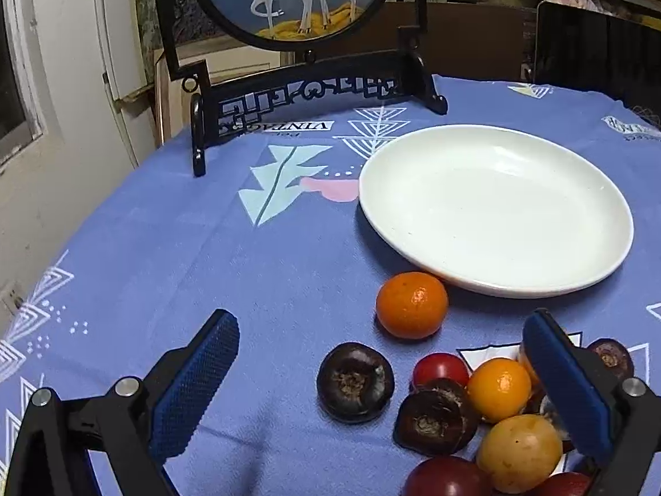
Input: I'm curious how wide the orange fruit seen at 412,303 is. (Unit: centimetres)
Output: 4.4 cm
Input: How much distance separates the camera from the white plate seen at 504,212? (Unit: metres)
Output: 0.314 m
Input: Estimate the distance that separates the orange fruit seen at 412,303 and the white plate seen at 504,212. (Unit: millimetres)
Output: 156 mm
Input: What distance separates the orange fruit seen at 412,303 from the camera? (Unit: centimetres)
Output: 20.3 cm
